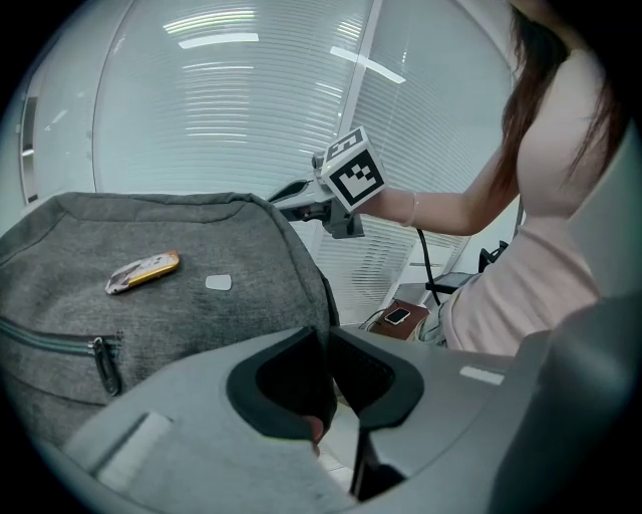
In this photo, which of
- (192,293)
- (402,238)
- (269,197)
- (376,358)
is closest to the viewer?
(376,358)

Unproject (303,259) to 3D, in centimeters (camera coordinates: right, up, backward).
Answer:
(-1.5, -0.5, -13.7)

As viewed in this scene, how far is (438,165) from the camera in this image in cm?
53.7

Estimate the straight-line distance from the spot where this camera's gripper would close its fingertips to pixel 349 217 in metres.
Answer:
0.146

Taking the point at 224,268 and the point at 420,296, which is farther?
the point at 420,296

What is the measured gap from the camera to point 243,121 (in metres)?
0.355

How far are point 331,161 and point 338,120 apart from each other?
42.5cm

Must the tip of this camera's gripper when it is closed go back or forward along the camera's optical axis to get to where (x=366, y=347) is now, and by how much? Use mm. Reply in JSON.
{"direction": "back", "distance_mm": 37}

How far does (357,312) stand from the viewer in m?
0.915

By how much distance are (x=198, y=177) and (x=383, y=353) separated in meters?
0.658

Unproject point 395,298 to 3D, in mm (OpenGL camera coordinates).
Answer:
(491, -288, -904)

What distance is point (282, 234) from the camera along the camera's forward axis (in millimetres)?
160

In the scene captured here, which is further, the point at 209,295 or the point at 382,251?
the point at 382,251

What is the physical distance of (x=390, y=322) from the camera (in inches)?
30.94

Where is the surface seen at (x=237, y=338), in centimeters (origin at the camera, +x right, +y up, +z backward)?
(-5.5, -5.6, -8.5)

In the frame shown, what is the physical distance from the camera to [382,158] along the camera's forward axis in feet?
1.621

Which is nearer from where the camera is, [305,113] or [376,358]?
[376,358]

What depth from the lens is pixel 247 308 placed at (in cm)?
10.3

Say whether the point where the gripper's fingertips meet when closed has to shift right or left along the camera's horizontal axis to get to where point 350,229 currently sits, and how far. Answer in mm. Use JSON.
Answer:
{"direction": "right", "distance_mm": 46}

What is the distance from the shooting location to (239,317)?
0.317 ft

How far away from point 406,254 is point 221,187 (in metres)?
0.862

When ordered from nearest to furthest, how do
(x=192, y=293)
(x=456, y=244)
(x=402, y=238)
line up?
(x=192, y=293), (x=402, y=238), (x=456, y=244)

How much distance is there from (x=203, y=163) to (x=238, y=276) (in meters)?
0.537

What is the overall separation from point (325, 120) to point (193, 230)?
0.512m

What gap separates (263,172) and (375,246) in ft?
1.861

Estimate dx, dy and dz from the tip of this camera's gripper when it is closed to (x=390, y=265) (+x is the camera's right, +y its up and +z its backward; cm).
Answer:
(37.3, -0.6, -66.4)

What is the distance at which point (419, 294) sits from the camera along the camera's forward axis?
0.962 m
